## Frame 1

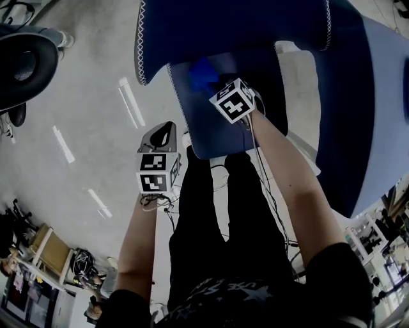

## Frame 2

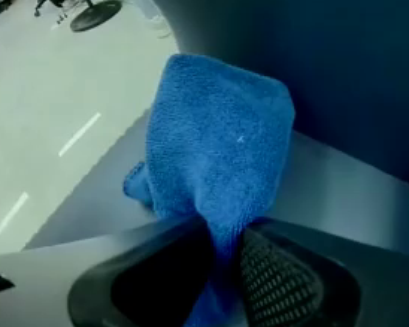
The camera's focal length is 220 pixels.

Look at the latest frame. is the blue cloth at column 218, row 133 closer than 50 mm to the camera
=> No
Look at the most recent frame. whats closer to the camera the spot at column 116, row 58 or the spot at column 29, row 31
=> The spot at column 116, row 58
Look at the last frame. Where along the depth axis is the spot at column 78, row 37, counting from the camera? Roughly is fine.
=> About 1202 mm
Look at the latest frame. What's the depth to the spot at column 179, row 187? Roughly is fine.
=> About 127 mm
